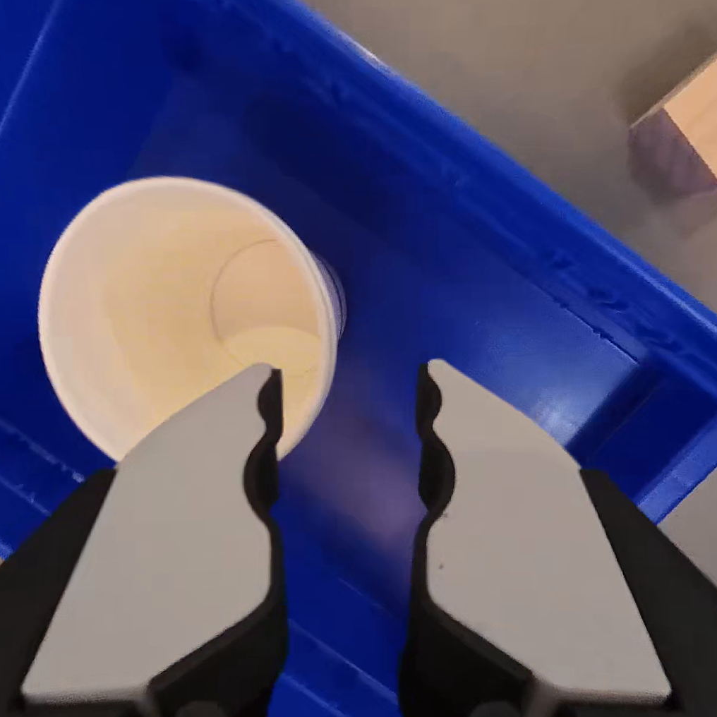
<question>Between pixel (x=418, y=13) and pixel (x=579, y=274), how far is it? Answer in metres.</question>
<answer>0.138</answer>
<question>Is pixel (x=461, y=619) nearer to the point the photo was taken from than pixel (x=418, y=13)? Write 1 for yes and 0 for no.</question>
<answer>1</answer>
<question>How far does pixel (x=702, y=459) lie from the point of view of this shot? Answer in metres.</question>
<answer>0.221</answer>
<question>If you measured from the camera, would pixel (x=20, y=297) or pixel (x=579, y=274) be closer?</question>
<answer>pixel (x=579, y=274)</answer>
